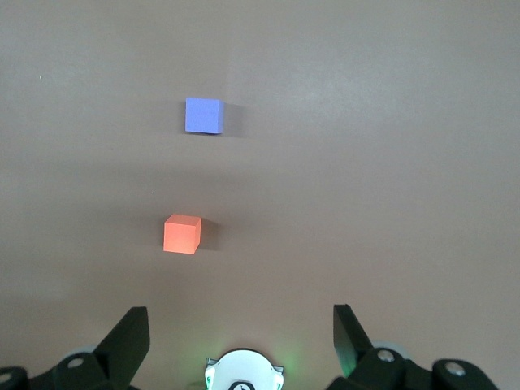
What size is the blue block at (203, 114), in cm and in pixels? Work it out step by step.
Actual size ≈ 6.6 cm
Opposite edges: (186, 114), (222, 116)
Size in pixels = √((222 − 186)² + (116 − 114)²) = 36 px
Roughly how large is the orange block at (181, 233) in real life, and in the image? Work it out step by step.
Actual size ≈ 7.5 cm
Opposite edges: (180, 252), (183, 215)
Size in pixels = √((183 − 180)² + (252 − 215)²) = 37 px
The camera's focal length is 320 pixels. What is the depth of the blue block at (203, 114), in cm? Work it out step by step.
Depth = focal length × actual size ÷ size in pixels = 320 × 6.6 ÷ 36 = 58.7 cm
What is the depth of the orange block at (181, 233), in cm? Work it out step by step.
Depth = focal length × actual size ÷ size in pixels = 320 × 7.5 ÷ 37 = 64.9 cm
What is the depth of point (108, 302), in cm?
73.7
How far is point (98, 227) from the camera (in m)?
0.69
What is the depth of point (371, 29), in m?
0.58
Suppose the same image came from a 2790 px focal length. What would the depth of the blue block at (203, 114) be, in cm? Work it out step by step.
Depth = focal length × actual size ÷ size in pixels = 2790 × 6.6 ÷ 36 = 511.5 cm
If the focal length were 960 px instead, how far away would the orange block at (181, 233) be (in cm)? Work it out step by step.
Depth = focal length × actual size ÷ size in pixels = 960 × 7.5 ÷ 37 = 194.6 cm
